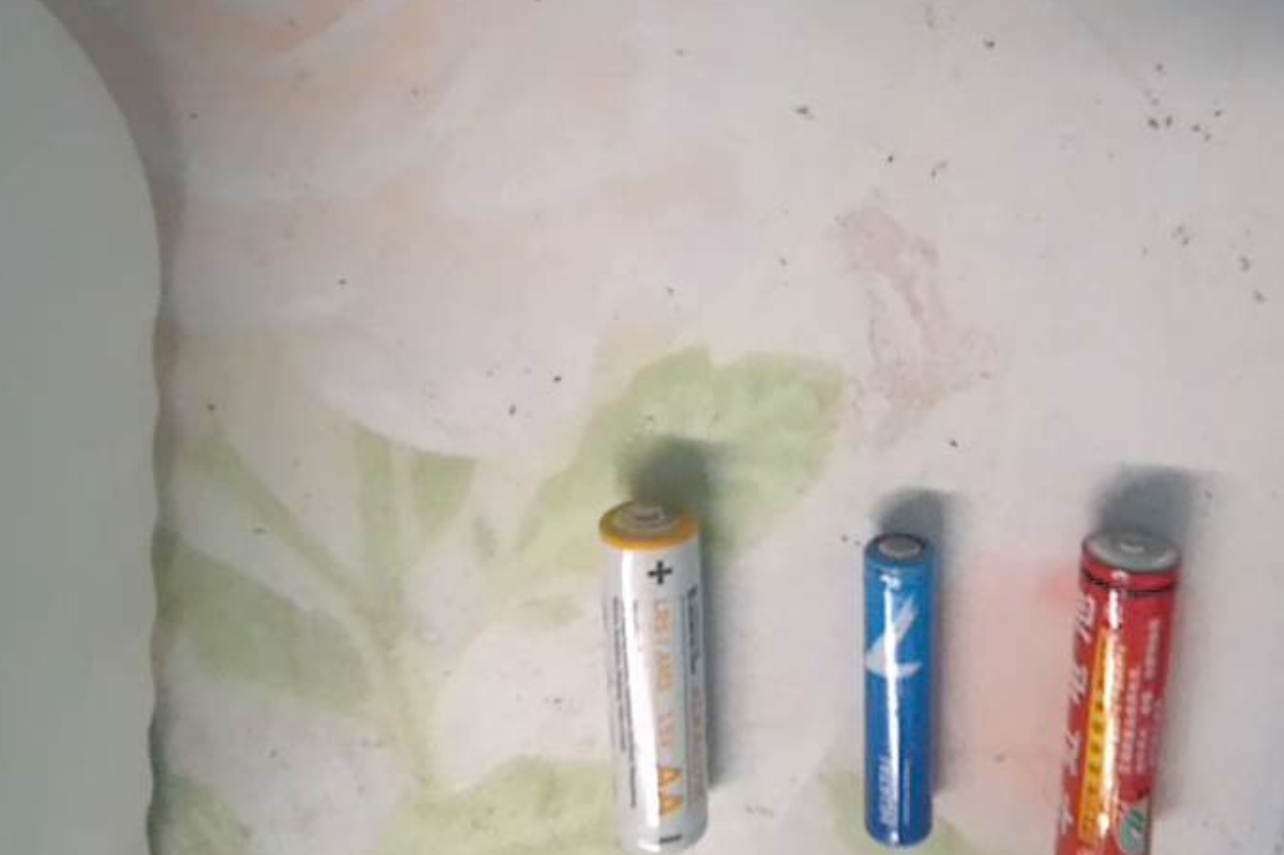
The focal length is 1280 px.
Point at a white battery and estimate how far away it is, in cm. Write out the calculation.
Pixel: (653, 600)
Edges: (648, 504), (669, 850)
Size in the image = √((669 − 648)² + (850 − 504)²) = 347 px
Physical size ≈ 5.0 cm
Depth = focal length × physical size ÷ size in the image = 1280 × 5.0 ÷ 347 = 18.4 cm
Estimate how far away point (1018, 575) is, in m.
0.183
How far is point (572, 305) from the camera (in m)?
0.182
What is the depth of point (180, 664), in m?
0.208
